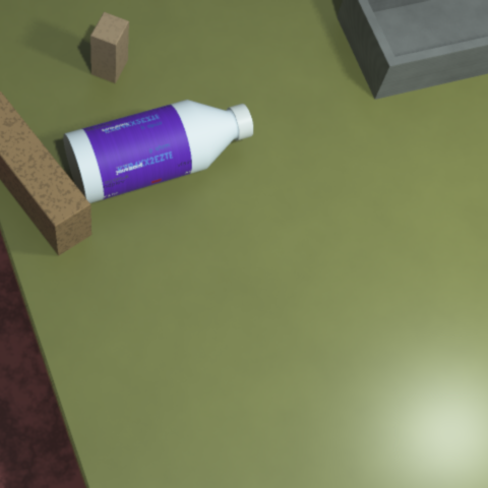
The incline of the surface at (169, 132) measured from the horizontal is 15 deg.
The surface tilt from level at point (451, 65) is 90 deg.
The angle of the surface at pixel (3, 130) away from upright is 90 deg.
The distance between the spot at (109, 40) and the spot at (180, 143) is 11.9 cm.
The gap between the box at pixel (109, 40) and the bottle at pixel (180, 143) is 6.1 cm.
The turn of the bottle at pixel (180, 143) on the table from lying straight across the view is 22 deg.
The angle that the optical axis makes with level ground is 64 deg.
